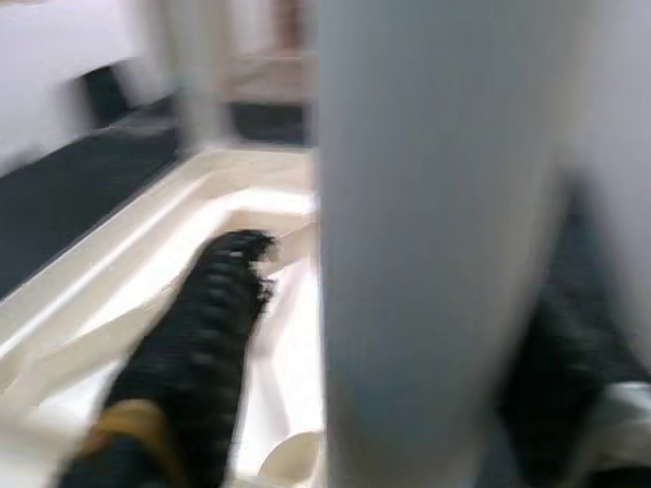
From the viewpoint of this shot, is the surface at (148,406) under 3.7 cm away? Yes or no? No.
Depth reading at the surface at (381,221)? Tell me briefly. The depth is 5.9 cm.
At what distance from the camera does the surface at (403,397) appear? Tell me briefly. It's about 6.5 cm away.
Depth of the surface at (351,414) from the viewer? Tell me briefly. The camera is 7.3 cm from the surface at (351,414).
